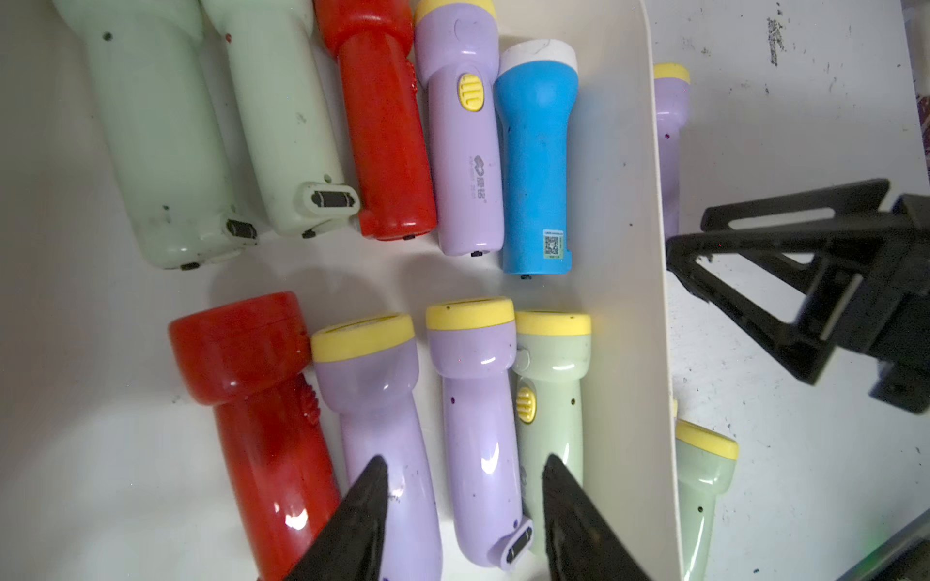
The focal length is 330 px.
Is the red flashlight at column 240, row 345 beyond where the jaws end up after a 50 millimeters advance along their pointing direction?
[A] No [B] Yes
Answer: [A]
Which direction and how far sideways to align the fingertips with the red flashlight at column 240, row 345?
[A] 82 millimeters right [B] 82 millimeters left
Answer: [B]
In the wrist camera, up or down from the end effector centerline, how far is the red flashlight at column 240, row 345?
Answer: 14 millimeters up
